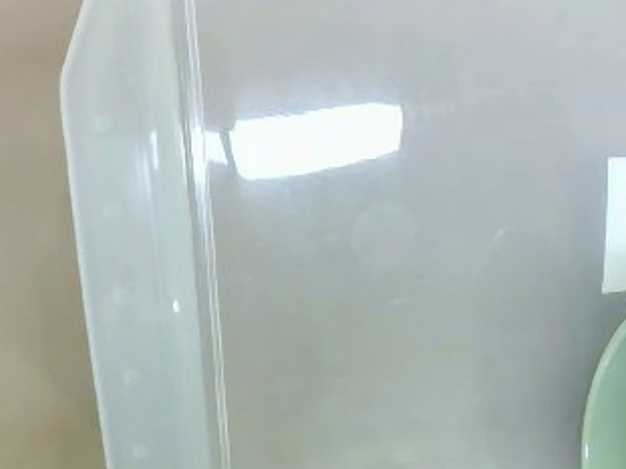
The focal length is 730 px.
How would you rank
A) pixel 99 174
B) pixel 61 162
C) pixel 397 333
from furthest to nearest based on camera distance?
1. pixel 397 333
2. pixel 61 162
3. pixel 99 174

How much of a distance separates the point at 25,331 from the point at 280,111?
86 millimetres

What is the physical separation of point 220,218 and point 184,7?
0.053 metres

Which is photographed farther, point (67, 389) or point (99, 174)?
point (67, 389)

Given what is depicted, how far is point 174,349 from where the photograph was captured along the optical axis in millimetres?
89

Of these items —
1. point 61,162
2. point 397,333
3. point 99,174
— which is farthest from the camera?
point 397,333

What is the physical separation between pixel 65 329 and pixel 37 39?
74 millimetres

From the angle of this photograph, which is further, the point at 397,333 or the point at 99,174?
the point at 397,333

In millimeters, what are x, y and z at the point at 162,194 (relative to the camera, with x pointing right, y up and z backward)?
(-18, 5, -86)

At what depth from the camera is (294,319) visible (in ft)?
0.627

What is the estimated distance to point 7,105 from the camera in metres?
0.165

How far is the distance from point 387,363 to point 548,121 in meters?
0.080

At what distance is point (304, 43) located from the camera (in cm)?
17.3

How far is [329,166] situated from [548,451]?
0.384 ft

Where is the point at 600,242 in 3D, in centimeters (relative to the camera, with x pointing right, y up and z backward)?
(8.5, -0.1, -20.5)

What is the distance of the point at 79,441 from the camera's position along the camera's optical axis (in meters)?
0.185

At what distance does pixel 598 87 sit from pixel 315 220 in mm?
91

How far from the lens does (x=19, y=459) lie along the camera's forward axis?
18.4cm

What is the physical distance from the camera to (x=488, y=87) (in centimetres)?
18.7

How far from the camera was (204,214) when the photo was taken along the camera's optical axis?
0.590 feet

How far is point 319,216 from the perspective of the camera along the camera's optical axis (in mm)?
185

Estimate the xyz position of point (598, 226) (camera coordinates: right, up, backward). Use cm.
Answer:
(8.4, 0.4, -20.4)
